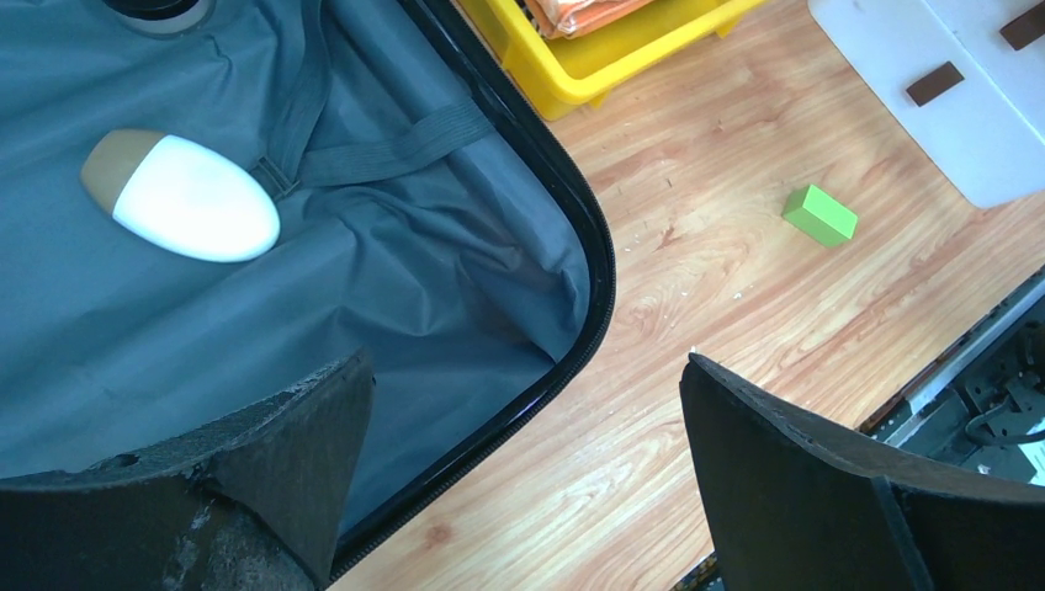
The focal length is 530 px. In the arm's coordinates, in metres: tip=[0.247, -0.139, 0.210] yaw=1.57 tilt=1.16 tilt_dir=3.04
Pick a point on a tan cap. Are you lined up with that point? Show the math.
Tan cap: pixel (121, 169)
Going straight down, the gripper lands at: (475, 393)
Error right in the picture: about -0.190 m
Error up in the picture: about 0.119 m
Picture right, in the arm's axes = (cos(yaw), sin(yaw)) = (cos(1.57), sin(1.57)) = (0.001, 1.000)
Picture up, in the arm's axes = (-sin(yaw), cos(yaw)) = (-1.000, 0.001)
Move = error right * picture right + error up * picture up = -0.190 * (0.001, 1.000) + 0.119 * (-1.000, 0.001) = (-0.119, -0.190) m
Target = tip + move = (0.247, -0.139) + (-0.119, -0.190) = (0.128, -0.329) m
Distance to move = sqrt((-0.119)^2 + (-0.190)^2) = 0.224 m
Lined up (within 0.02 m)? 0.224 >= 0.02, so no
